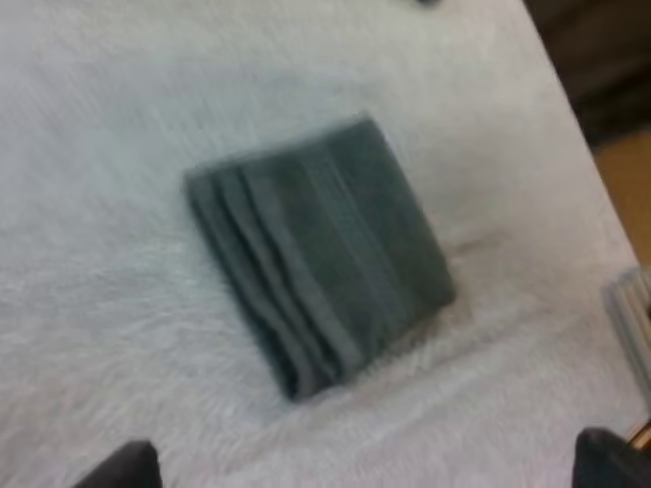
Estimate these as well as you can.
[request] Is the spot at column 553, row 313 at less than 120cm from the camera?
[reply] Yes.
[request] What depth would a depth sensor at the camera report for the spot at column 85, row 281? [cm]
[reply] 27.6cm.
[request] Let me know the depth of the spot at column 258, row 129. [cm]
[reply] 35.8cm.
[request] Depth estimate for the spot at column 3, row 414, please. [cm]
[reply] 24.3cm.
